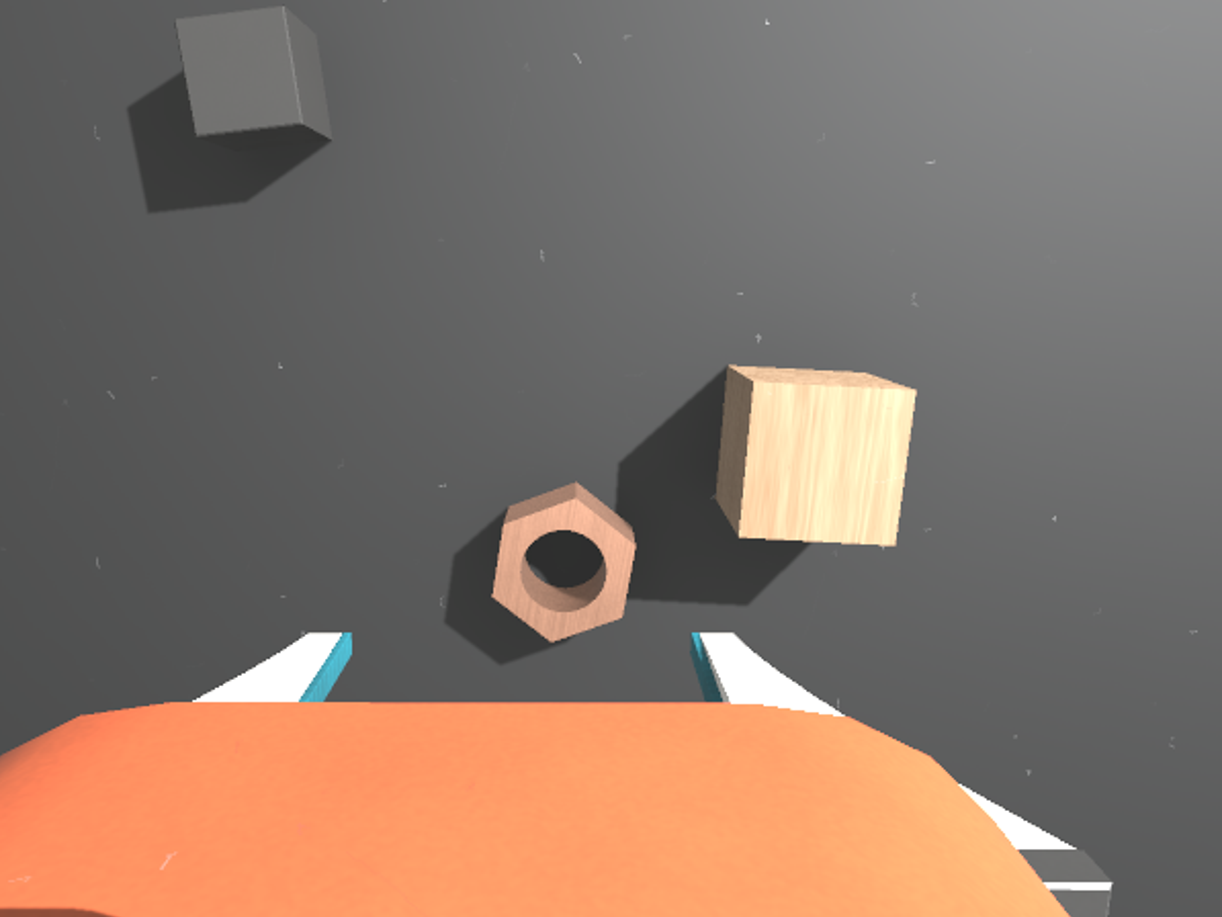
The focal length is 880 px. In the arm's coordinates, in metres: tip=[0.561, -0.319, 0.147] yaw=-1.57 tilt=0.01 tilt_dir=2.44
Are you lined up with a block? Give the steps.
Block: at (813, 455)
Spot straight below the gripper: (541, 515)
Error right in the image ~ 0.070 m
Error up in the image ~ 0.022 m
Image right, in the arm's axes = (cos(yaw), sin(yaw)) = (cos(-1.57), sin(-1.57)) = (0.001, -1.000)
Image up, in the arm's axes = (-sin(yaw), cos(yaw)) = (1.000, 0.001)
Move = error right * image right + error up * image up = 0.070 * (0.001, -1.000) + 0.022 * (1.000, 0.001) = (0.022, -0.070) m
Goal = tip + move = (0.561, -0.319) + (0.022, -0.070) = (0.583, -0.389) m
Distance to move = sqrt(0.022**2 + (-0.070)**2) = 0.073 m
Lined up (within 0.02 m)? 0.073 >= 0.02, so no
